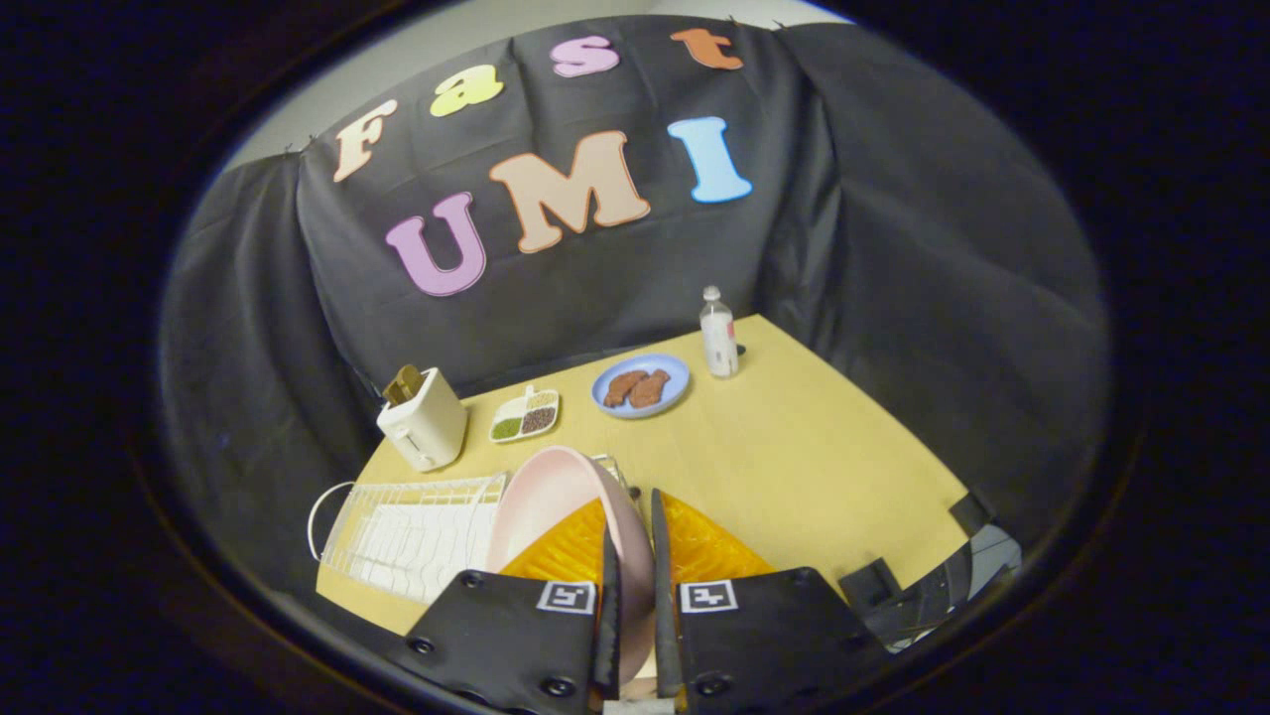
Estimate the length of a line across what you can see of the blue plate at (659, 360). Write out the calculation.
Actual size ~ 20.6 cm
Opposite edges: (592, 399), (689, 374)
Size in the image = sqrt((689 - 592)**2 + (399 - 374)**2) = 100 px
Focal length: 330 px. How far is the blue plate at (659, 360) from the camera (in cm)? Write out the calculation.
Depth = focal length * actual size / size in the image = 330 * 20.6 / 100 = 68.0 cm
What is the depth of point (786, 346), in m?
0.68
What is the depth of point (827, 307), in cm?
87.3
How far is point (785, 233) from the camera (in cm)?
77.1
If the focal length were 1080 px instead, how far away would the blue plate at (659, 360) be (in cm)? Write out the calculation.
Depth = focal length * actual size / size in the image = 1080 * 20.6 / 100 = 222.5 cm
